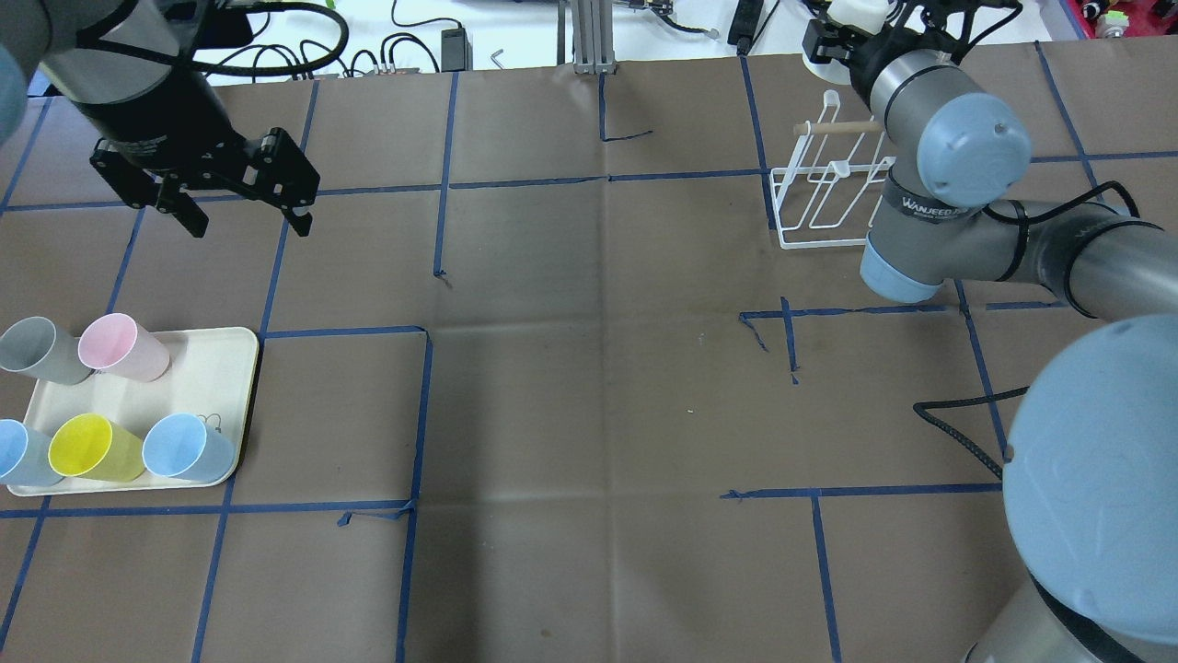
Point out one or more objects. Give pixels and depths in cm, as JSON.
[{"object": "aluminium frame post", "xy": [592, 20], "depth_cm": 97.5}, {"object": "grey cup", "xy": [32, 346], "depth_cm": 86.1}, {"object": "pink cup", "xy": [109, 343], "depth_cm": 86.0}, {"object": "black power adapter", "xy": [456, 53], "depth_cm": 119.3}, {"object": "yellow cup", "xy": [86, 445], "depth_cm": 80.6}]
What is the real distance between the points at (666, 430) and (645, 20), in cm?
82.6
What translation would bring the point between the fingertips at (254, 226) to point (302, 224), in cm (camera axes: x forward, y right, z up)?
-1.5, 4.8, 0.0
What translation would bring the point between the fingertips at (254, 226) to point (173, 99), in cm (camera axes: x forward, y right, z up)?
-15.1, 2.8, 5.6
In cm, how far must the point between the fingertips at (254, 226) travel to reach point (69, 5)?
23.5
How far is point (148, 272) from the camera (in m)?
0.957
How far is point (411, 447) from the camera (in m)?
0.825
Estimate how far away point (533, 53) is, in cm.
120.7
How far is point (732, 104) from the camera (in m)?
1.028
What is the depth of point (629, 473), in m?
0.797
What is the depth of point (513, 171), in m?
0.998
